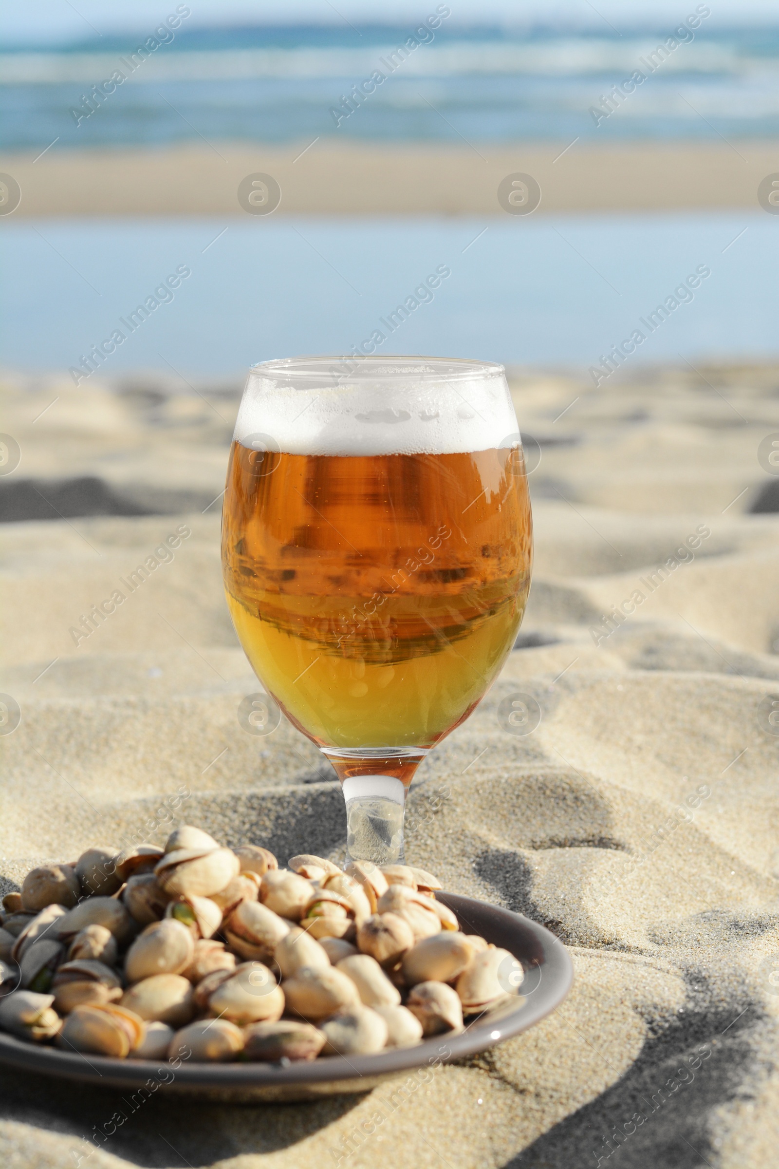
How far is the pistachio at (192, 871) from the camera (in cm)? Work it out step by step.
Edge pixels: (159, 884), (238, 860)
True span ≈ 1.9 cm
Apparent span = √((238 - 159)² + (884 - 860)²) = 83 px
Focal length ≈ 2930 px
Depth = focal length × true span / apparent span = 2930 × 1.9 / 83 = 67.1 cm
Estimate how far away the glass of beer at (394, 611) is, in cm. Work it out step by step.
Edge pixels: (381, 355), (381, 863)
True span ≈ 12.7 cm
Apparent span = 863 - 355 = 508 px
Depth = focal length × true span / apparent span = 2930 × 12.7 / 508 = 73.2 cm
